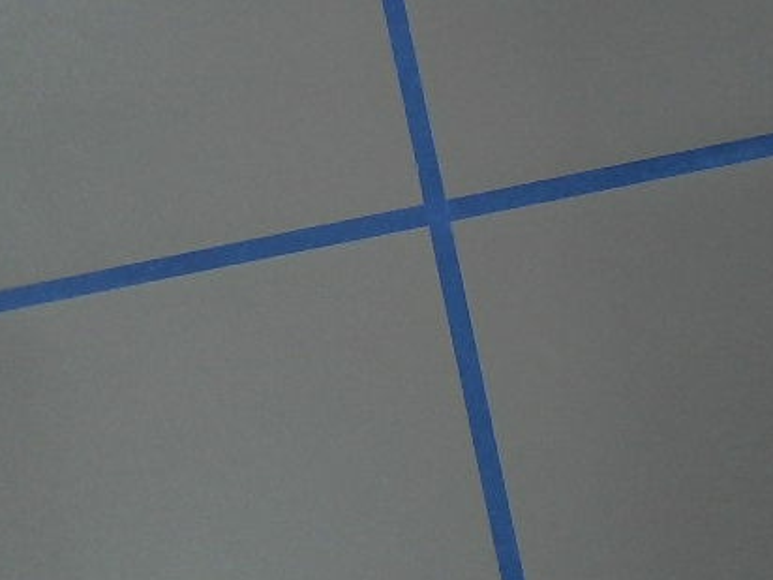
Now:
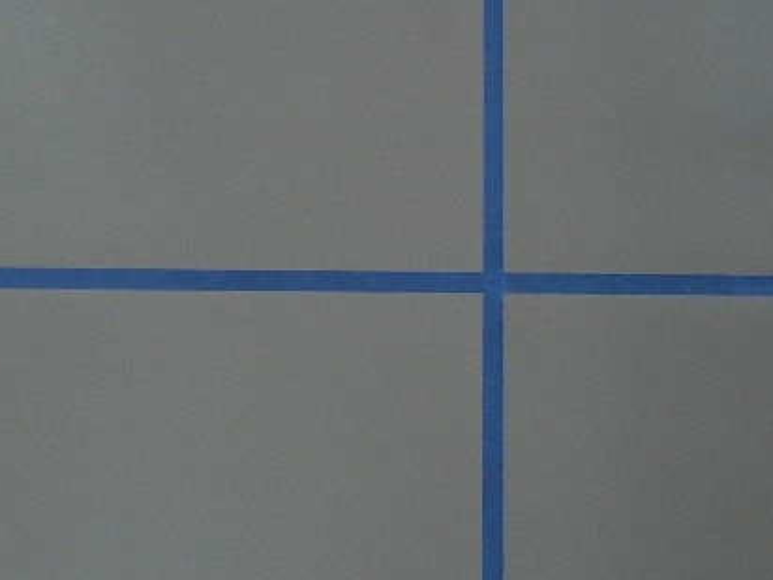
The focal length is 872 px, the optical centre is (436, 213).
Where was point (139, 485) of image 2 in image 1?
[126, 490]
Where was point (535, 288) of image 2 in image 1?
[482, 209]
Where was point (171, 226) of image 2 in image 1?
[97, 225]
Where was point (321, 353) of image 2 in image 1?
[276, 323]
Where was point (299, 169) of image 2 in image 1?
[211, 139]
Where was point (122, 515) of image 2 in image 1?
[117, 522]
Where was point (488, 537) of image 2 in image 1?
[486, 475]
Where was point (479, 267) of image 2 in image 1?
[418, 200]
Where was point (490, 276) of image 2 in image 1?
[432, 207]
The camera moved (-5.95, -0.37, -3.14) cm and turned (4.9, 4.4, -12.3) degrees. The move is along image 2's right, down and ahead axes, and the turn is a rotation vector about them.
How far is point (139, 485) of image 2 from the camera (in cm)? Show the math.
Match in image 1: (126, 490)
Lens distortion: small
Without the rotation = (126, 490) rotated by (-4.9, -4.4, 12.3) degrees = (-26, 500)
Disparity in x = -26 - 139 = -165 px
Pixels from centre = -26 - 436 = -462 px
Depth = (focal length · move right - pixels from centre · move ahead) / disparity = (872 · (-5.95) - (-462) · (-3.14)) / (-165) = (-5188.4 - 1450.68) / (-165) = -6639.08 / (-165) = 40.2 cm
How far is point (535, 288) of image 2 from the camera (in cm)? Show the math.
Match in image 1: (482, 209)
Lens distortion: small
Without the rotation = (482, 209) rotated by (-4.9, -4.4, 12.3) degrees = (407, 286)
Disparity in x = 407 - 535 = -128 px
Pixels from centre = 407 - 436 = -29 px
Depth = (focal length · move right - pixels from centre · move ahead) / disparity = (872 · (-5.95) - (-29) · (-3.14)) / (-128) = (-5188.4 - 91.06) / (-128) = -5279.46 / (-128) = 41.2 cm
